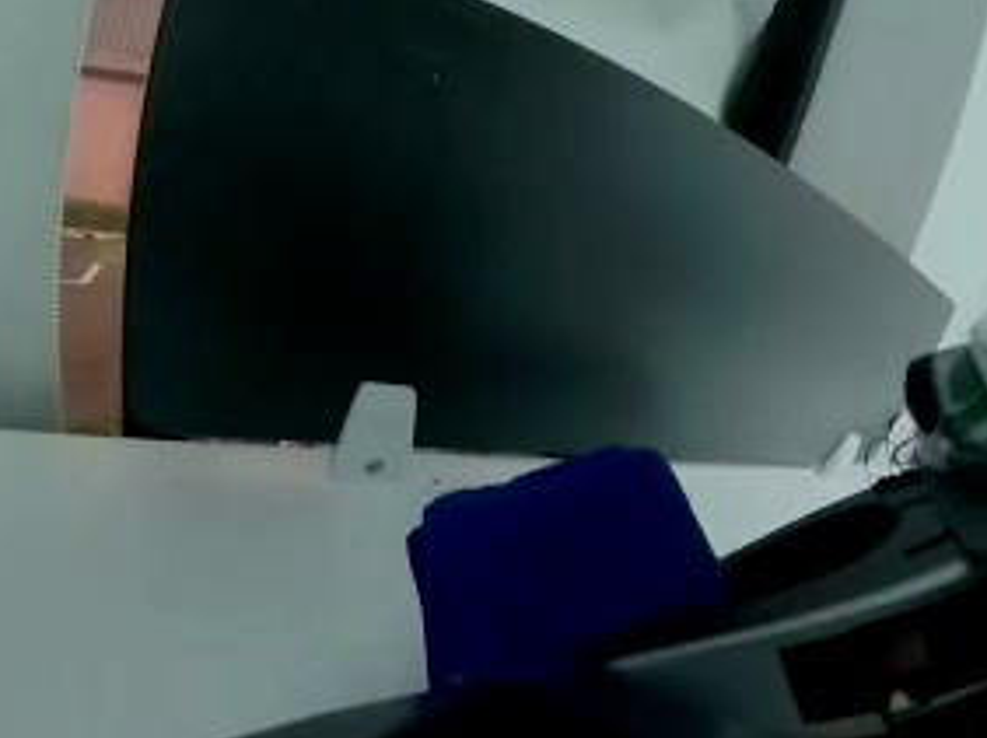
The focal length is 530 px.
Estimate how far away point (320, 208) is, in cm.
22.0
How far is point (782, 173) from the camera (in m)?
0.32
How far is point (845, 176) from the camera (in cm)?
64.2
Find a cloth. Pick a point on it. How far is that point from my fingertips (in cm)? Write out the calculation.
Where the fingertips would meet: pixel (545, 676), depth ~ 11.0 cm
Cloth: pixel (565, 557), depth ~ 13.8 cm
Forward = object depth - fingertip depth = 13.8 - 11.0 = 2.8 cm
Right of the fingertips ~ 0.7 cm
Down from the fingertips ~ -2.0 cm
Distance = sqrt(forward**2 + right**2 + down**2) = sqrt(2.8**2 + 0.7**2 + (-2.0)**2) = 3.5 cm
